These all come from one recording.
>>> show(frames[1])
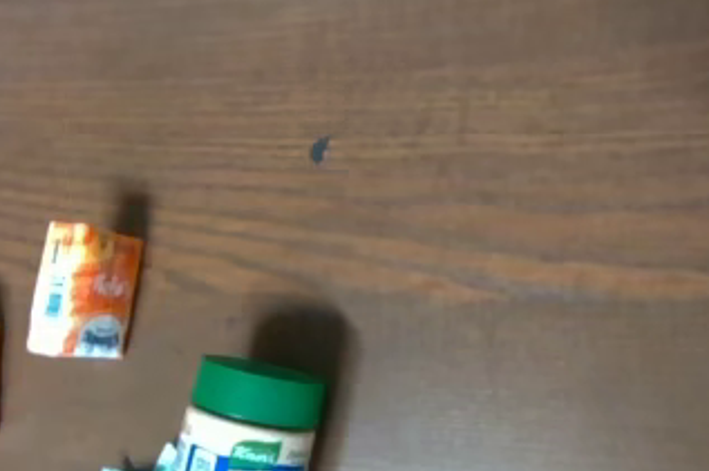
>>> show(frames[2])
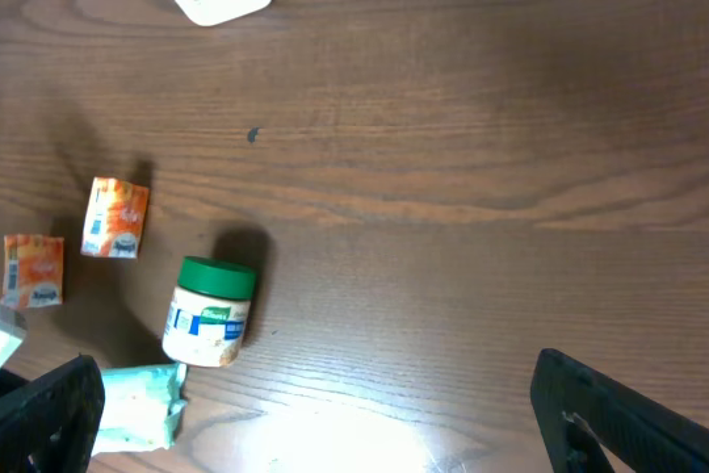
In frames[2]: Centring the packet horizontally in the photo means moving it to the right.
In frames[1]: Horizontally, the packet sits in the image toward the left.
